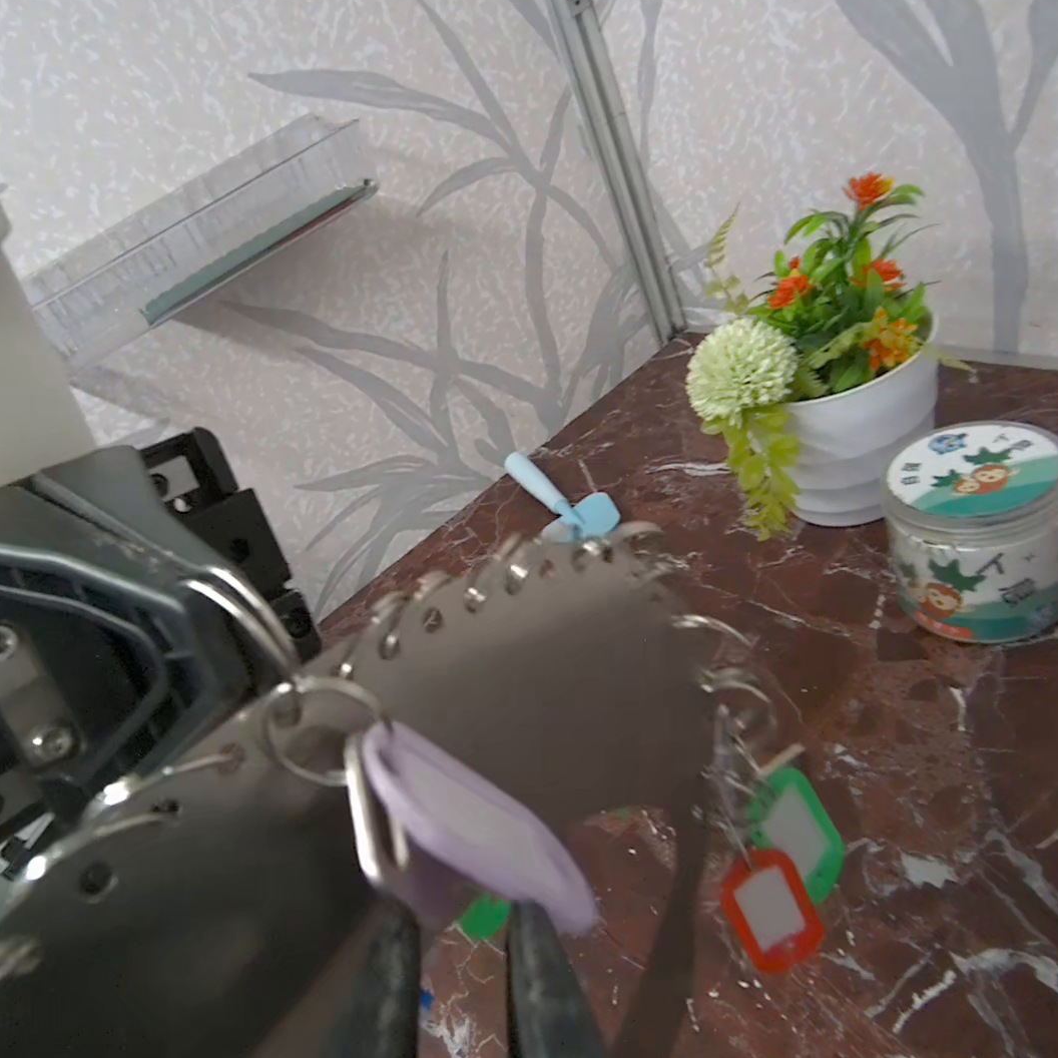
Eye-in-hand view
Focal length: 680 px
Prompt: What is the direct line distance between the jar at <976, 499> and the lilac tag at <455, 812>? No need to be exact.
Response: Around 15 in.

